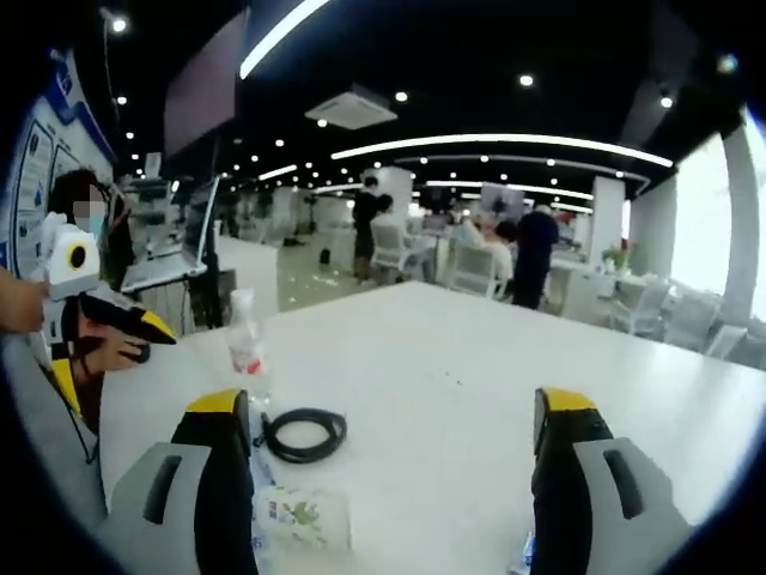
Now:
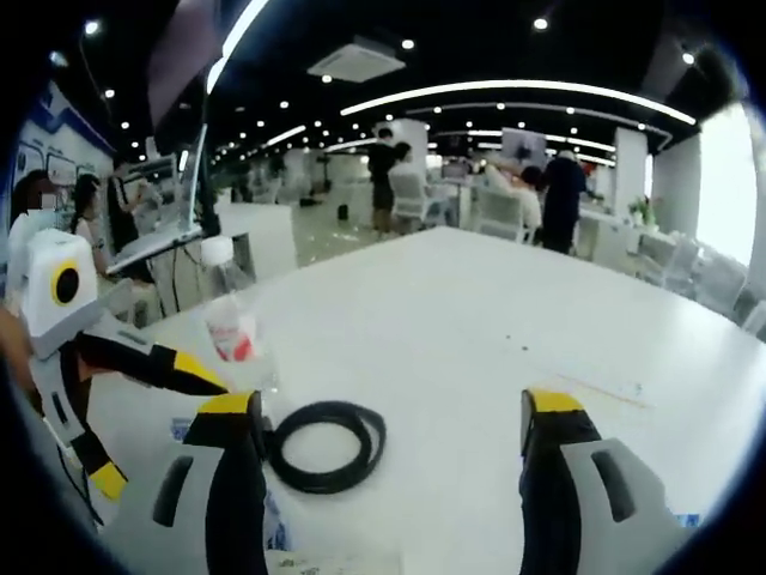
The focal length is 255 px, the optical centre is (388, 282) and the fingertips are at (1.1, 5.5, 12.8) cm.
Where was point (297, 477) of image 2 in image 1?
[283, 450]
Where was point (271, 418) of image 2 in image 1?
[268, 415]
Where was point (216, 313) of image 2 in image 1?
[237, 339]
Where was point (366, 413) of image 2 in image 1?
[336, 417]
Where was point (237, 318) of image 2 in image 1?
[252, 345]
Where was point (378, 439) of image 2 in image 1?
[340, 434]
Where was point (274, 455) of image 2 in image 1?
[270, 436]
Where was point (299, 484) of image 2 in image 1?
[284, 455]
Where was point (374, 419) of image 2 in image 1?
[340, 421]
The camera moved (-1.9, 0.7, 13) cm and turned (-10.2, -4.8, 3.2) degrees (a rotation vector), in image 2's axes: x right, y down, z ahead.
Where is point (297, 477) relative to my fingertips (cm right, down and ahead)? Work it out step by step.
Same point in image 1: (283, 450)
Lens distortion: large, but it mostly cancels out here
Corrected for the turn = (283, 450) rotated by (10.2, 4.8, -3.2) degrees = (323, 392)
Shift in y = 392 − 477 = -85 px
Pixels from centre = 392 − 282 = 110 px
Depth = (focal length × move down − pixels from centre × move ahead) / shift = (255 × 0.7 − 110 × 13) / (-85) = (178.5 − 1430) / (-85) = -1251.5 / (-85) = 14.7 cm
Right of the camera ≈ -7.2 cm
Down from the camera ≈ 15.3 cm
Offset = (right, down, depth) − fingertips = (-7.2, 15.3, 14.7) − (1.1, 5.5, 12.8) = (-8.3, 9.8, 1.9) cm
Would closing now pinch that exact spot? no
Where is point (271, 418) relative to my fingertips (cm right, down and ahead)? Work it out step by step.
Same point in image 1: (268, 415)
Lens distortion: too large to triangulate
Depth ≈ 21.4 cm
Right of the camera ≈ -12.1 cm
Down from the camera ≈ 14.0 cm
Offset = (right, down, depth) − fingertips = (-12.1, 14.0, 21.4) − (1.1, 5.5, 12.8) = (-13.2, 8.5, 8.6) cm
Would closing now pinch that exact spot? no
